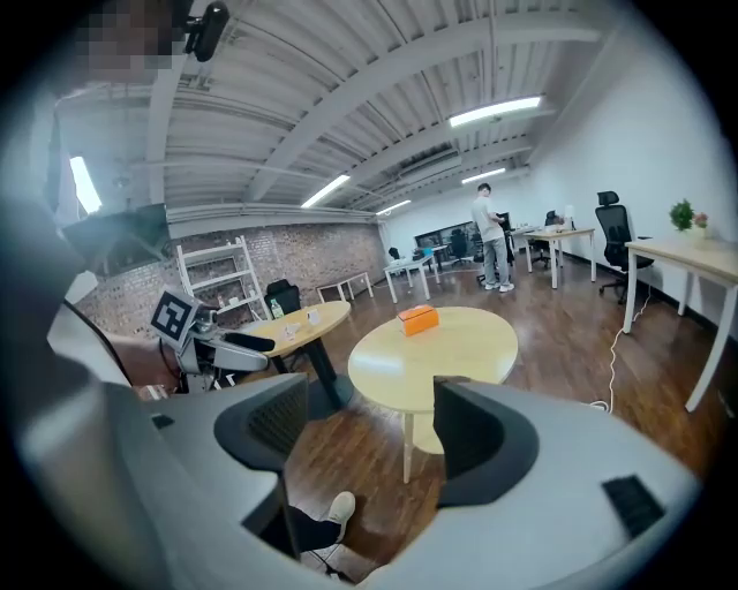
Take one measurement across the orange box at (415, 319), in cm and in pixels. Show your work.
Physical size ≈ 14.5 cm
Edges: (403, 325), (436, 311)
Size in the image = sqrt((436 - 403)^2 + (325 - 311)^2) = 36 px
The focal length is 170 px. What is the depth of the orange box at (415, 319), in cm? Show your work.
Depth = focal length * physical size / size in the image = 170 * 14.5 / 36 = 68.5 cm
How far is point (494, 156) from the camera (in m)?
2.925
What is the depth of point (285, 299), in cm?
232.0
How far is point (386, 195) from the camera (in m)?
4.778
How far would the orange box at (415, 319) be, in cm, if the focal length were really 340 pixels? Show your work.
Depth = focal length * physical size / size in the image = 340 * 14.5 / 36 = 136.9 cm
